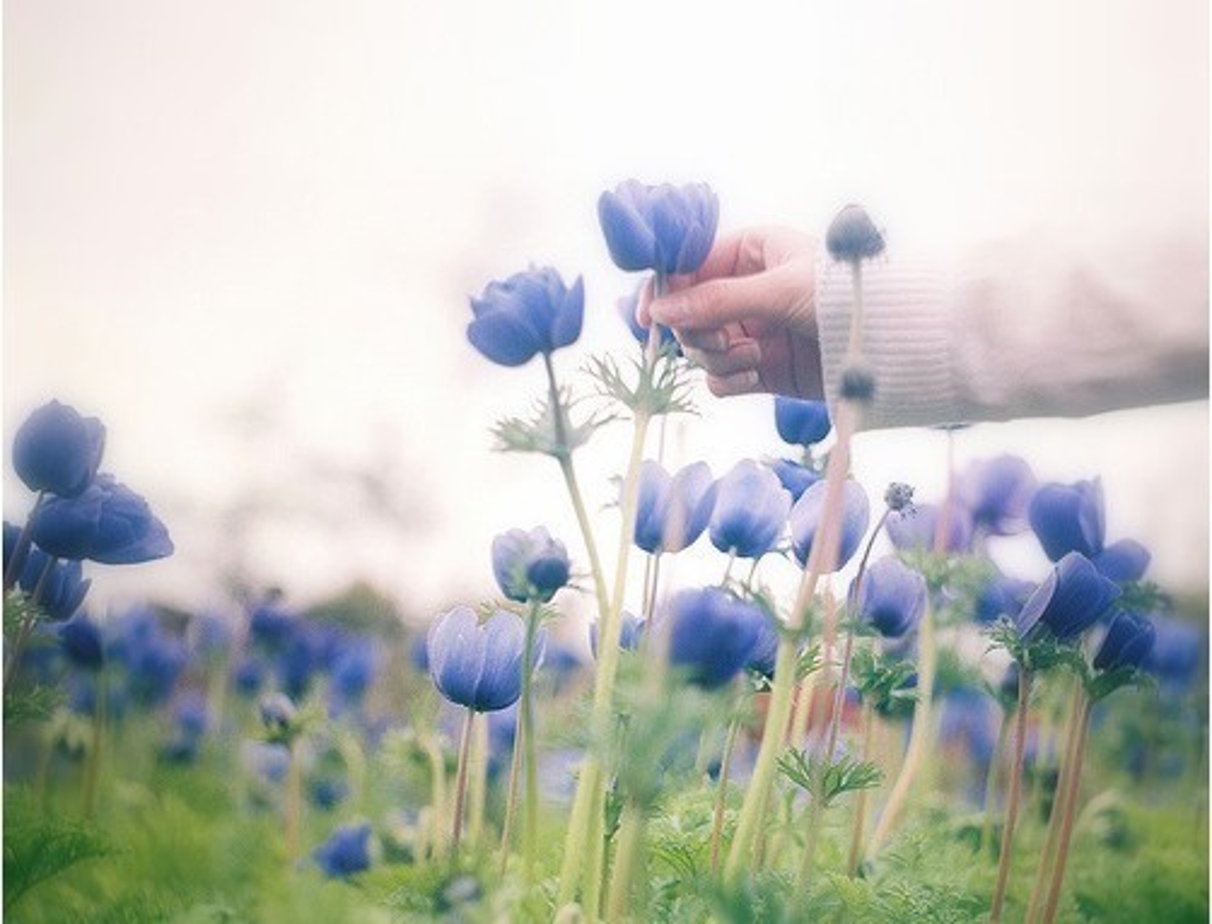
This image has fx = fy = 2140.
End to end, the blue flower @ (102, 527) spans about 2.7 in.
